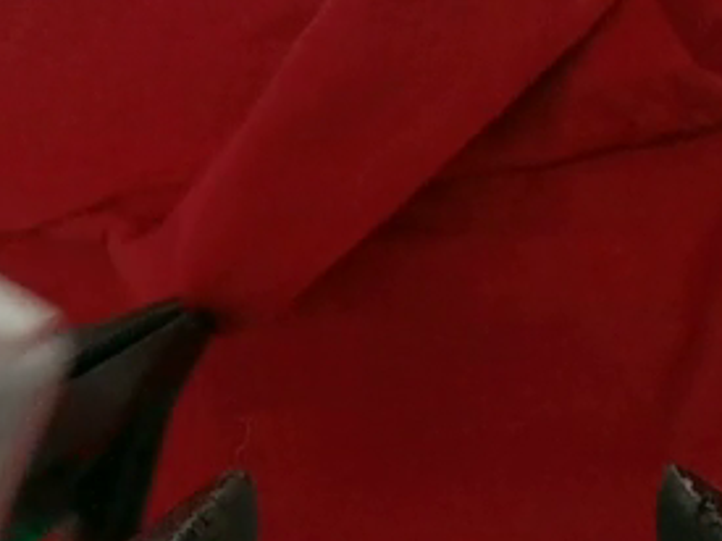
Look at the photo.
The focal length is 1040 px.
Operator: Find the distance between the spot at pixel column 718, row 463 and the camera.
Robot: About 0.319 m
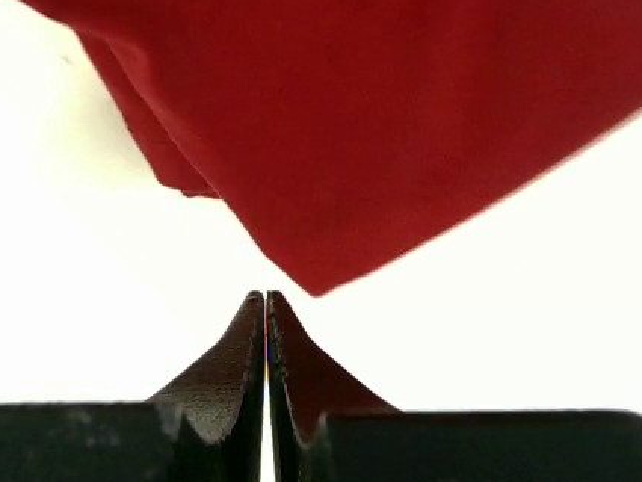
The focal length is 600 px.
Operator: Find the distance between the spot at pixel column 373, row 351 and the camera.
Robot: About 0.268 m
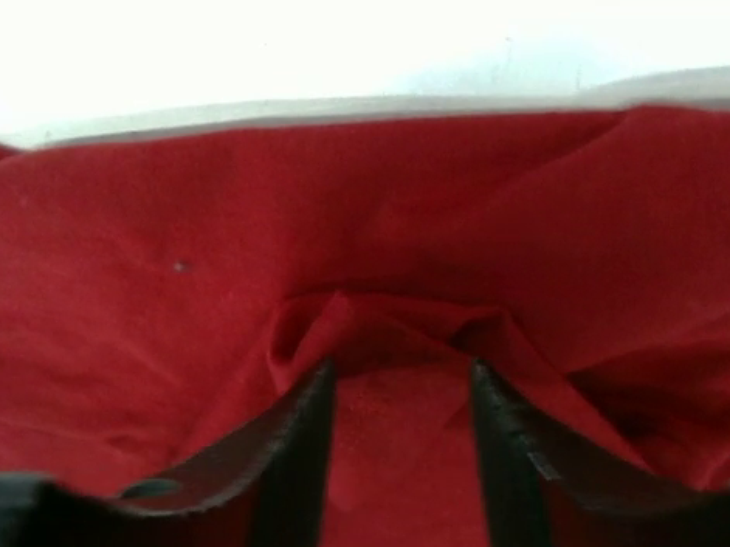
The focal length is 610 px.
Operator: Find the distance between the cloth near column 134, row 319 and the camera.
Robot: About 0.202 m
